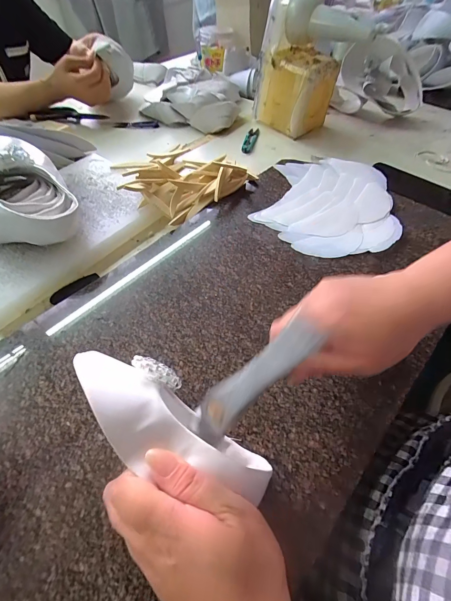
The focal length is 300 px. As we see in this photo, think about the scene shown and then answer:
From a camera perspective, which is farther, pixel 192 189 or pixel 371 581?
pixel 192 189

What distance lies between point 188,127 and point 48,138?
28.2 cm

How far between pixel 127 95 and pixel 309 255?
631mm

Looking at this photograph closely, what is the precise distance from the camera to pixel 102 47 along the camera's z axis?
627 mm

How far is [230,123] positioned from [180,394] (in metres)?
0.577

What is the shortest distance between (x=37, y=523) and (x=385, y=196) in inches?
22.50

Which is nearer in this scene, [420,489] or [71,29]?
[420,489]

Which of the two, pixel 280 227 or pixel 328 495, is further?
pixel 280 227

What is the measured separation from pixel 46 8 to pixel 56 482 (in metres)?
2.332

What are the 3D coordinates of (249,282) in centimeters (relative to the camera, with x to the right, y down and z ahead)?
(2.9, -2.2, 36.9)

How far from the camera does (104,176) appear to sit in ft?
1.592

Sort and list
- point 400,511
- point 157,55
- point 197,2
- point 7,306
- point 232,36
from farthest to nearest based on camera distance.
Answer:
point 157,55
point 197,2
point 232,36
point 7,306
point 400,511

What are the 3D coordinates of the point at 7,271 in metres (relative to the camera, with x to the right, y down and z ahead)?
(-0.263, -0.035, 0.365)

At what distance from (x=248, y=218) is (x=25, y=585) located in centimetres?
42.9

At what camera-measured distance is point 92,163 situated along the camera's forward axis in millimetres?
511

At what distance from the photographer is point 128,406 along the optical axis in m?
0.196

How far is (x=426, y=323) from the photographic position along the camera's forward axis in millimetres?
228

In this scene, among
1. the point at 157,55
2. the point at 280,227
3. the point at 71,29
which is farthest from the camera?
the point at 157,55

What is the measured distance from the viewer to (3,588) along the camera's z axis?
0.207 metres

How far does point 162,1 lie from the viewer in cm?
168.3

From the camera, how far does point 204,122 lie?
0.630m

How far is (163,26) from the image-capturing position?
182.1 cm

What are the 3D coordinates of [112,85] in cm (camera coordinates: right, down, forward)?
(-25.4, -48.2, 67.8)
